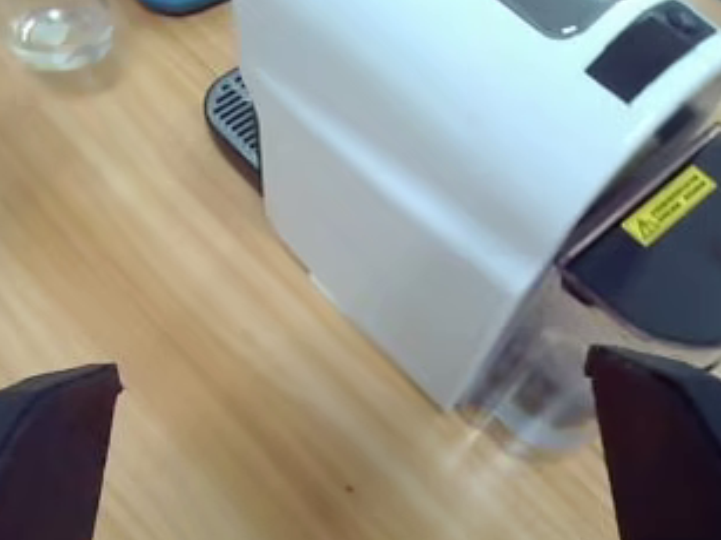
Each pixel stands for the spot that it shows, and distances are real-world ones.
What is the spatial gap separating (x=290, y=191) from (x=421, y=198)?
0.119m

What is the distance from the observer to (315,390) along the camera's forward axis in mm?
407

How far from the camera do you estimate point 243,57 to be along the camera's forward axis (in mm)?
363

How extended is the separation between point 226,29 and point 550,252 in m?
0.371

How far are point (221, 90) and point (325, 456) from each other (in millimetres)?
253

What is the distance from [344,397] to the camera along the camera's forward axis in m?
0.407

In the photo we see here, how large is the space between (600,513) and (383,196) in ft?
0.723

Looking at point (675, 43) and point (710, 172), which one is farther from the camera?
point (710, 172)

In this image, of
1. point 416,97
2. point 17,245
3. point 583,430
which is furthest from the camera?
point 17,245

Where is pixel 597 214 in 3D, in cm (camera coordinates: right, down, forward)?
(9.1, -2.0, 27.9)

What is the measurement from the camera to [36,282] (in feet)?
1.400

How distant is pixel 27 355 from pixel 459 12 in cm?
30.0

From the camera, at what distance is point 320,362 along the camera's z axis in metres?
0.417

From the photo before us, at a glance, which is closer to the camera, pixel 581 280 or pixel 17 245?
pixel 581 280

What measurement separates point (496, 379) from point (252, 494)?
0.147m

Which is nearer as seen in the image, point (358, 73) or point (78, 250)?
point (358, 73)

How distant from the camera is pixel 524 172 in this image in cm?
26.0

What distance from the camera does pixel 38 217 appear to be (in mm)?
451

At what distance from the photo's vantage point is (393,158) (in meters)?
0.309

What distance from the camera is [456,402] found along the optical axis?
39.2cm

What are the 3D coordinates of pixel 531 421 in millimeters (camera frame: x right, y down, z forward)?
(90, 78, 359)

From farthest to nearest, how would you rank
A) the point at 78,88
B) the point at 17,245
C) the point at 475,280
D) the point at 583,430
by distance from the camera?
the point at 78,88 > the point at 17,245 > the point at 583,430 > the point at 475,280

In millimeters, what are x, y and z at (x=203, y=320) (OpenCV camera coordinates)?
(-96, 30, 424)
